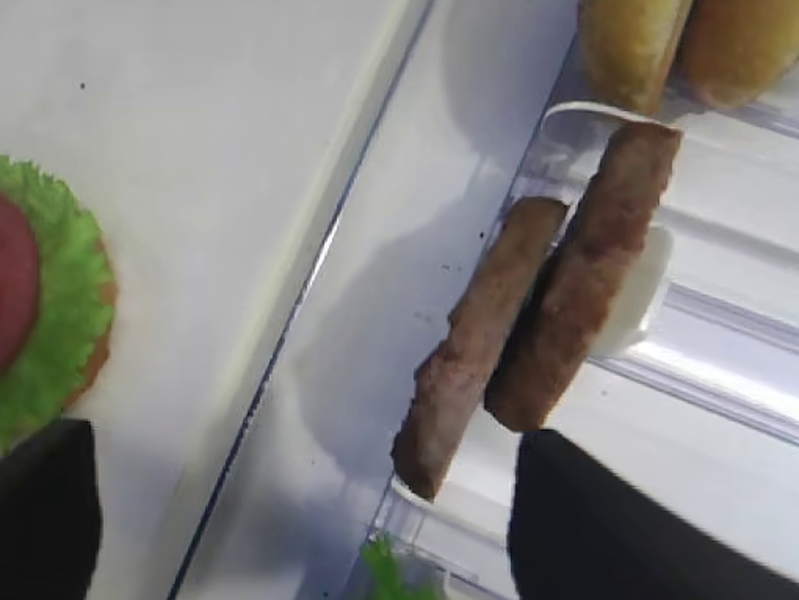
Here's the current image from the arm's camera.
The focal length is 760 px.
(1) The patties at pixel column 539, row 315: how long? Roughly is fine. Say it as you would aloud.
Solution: eight centimetres
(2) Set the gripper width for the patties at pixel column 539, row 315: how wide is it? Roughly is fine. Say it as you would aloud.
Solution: two centimetres
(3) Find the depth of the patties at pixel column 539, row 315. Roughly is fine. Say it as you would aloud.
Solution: eighteen centimetres
